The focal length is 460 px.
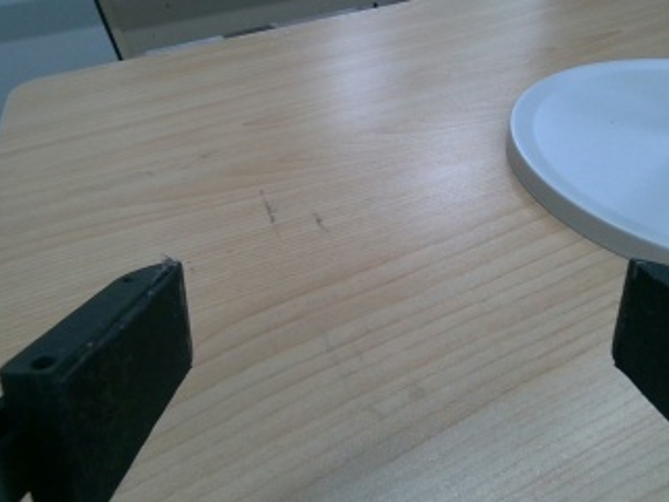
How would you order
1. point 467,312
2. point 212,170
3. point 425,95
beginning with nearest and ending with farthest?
point 467,312, point 212,170, point 425,95

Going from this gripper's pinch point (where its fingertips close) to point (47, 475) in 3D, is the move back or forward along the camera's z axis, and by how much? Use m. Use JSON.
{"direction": "back", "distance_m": 0.053}

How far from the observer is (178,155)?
0.28 m

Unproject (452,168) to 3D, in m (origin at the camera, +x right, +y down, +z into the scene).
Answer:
(0.065, -0.046, 0.249)

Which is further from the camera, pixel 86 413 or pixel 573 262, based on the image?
pixel 573 262

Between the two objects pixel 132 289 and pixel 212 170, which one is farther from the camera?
pixel 212 170

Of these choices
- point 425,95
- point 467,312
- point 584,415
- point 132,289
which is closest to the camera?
point 132,289

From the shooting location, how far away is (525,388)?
151 mm

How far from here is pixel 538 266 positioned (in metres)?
0.19

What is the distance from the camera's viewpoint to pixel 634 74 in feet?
0.94

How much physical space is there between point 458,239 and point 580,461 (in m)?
0.10

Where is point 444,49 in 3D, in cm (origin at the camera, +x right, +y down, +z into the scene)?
(9.1, -16.8, 37.2)

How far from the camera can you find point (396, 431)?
14.5 centimetres

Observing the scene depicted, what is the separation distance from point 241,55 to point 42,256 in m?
0.25

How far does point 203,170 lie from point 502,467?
8.51 inches

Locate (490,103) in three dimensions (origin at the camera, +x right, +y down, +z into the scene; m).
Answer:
(0.104, -0.098, 0.299)

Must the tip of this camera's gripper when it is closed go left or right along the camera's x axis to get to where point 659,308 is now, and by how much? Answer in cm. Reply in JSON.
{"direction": "right", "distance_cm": 4.5}

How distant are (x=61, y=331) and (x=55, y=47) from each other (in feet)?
4.47

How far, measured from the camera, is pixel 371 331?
0.17 meters

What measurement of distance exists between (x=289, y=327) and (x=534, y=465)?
3.82 inches

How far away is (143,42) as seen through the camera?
1.24m

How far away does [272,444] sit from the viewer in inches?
5.78

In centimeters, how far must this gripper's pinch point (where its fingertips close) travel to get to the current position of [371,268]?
8.6

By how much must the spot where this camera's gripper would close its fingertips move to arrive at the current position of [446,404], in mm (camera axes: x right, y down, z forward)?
(24, 44, 37)

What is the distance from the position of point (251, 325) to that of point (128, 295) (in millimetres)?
107

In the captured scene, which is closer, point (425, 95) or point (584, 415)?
point (584, 415)

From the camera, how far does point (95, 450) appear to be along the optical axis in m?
0.06
